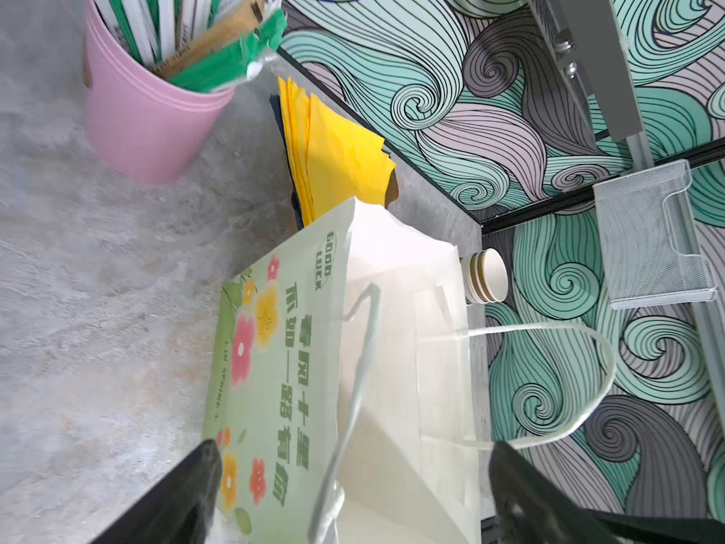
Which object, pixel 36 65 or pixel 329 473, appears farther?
pixel 36 65

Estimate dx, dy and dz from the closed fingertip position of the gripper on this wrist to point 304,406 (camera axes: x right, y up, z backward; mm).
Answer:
(-31, -21, -84)

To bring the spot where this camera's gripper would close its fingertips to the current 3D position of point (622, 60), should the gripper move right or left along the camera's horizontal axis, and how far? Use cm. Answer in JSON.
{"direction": "right", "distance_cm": 31.7}

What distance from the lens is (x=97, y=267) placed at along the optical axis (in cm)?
29.8

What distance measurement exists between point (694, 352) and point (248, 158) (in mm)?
886

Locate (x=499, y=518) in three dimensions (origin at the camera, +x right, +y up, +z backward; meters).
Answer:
(0.040, -0.067, -0.088)

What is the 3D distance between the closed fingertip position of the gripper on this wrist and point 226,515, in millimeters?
219

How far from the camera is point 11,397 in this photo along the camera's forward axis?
24.2cm

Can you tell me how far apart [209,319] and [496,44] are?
61.1 cm

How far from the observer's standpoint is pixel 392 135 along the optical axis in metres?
0.723

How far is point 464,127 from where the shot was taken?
2.268 ft

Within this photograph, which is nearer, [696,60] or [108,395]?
[108,395]

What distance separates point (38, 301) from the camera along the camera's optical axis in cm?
26.4

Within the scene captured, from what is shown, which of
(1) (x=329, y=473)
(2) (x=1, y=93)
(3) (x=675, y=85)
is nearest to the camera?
(1) (x=329, y=473)

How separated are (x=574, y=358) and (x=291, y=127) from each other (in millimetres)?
794

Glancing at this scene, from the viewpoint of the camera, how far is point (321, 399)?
16.5 centimetres

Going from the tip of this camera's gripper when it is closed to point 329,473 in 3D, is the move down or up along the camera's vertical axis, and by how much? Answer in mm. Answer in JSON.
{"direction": "down", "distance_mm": 40}

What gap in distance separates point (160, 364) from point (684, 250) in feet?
3.005

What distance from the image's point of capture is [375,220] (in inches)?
8.32

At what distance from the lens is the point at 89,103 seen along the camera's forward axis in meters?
0.278

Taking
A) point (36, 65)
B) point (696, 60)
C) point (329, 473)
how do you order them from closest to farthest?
point (329, 473) < point (36, 65) < point (696, 60)

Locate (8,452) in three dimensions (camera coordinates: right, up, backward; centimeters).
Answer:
(-28.7, -13.6, -23.4)

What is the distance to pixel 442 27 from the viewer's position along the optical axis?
51.8cm

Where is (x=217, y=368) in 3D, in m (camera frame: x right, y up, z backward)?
(-0.162, -0.100, -0.333)

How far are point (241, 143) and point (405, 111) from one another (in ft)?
1.242

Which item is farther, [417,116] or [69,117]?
[417,116]

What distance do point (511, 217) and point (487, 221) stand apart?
2.87 inches
